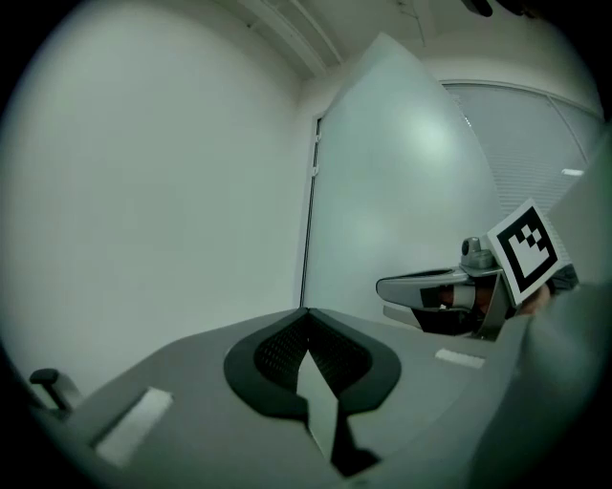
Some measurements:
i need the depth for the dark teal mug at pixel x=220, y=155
Not in view.

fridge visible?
No.

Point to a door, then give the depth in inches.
x=401, y=181, 25.1 inches

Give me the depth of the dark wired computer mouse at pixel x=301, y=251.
Dark wired computer mouse not visible.

